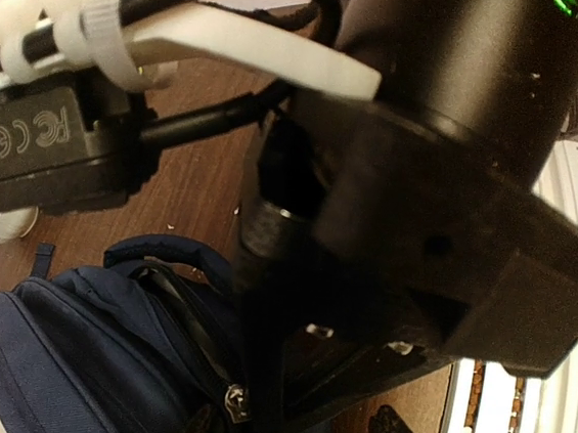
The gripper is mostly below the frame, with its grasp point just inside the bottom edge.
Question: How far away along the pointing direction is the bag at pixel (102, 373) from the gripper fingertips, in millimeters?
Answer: 36 mm

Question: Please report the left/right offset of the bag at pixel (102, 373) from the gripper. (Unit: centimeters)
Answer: 9.0 cm to the left

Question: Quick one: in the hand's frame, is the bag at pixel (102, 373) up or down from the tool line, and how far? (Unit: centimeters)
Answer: 2.4 cm down

